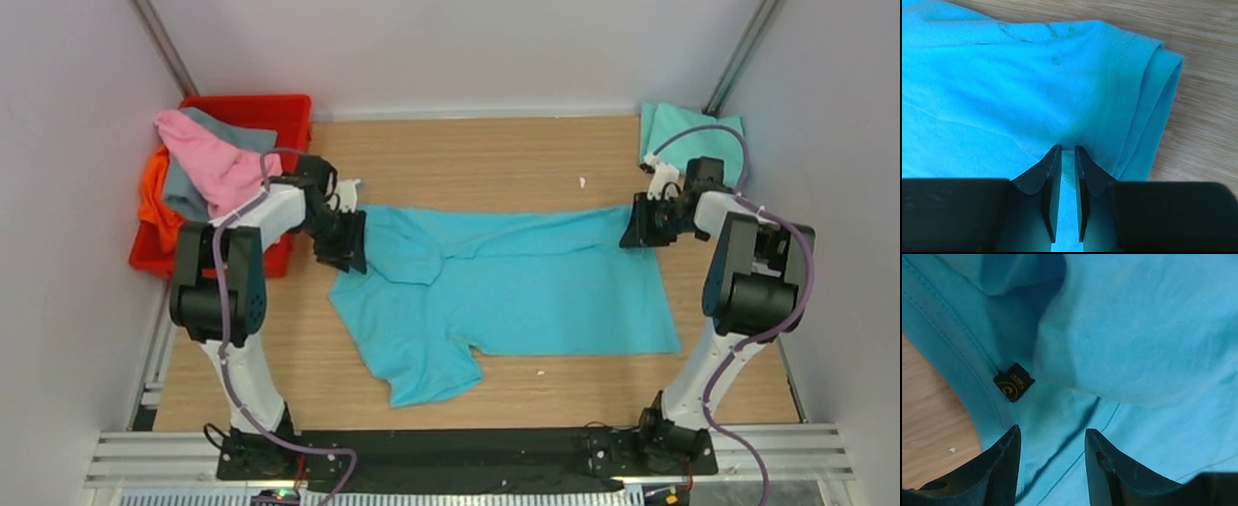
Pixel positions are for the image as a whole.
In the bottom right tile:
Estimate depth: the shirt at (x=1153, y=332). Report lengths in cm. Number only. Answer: 13
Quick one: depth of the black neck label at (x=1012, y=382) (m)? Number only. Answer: 0.13
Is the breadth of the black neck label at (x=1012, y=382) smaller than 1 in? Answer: Yes
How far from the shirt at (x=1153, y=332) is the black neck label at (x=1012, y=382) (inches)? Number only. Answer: 3
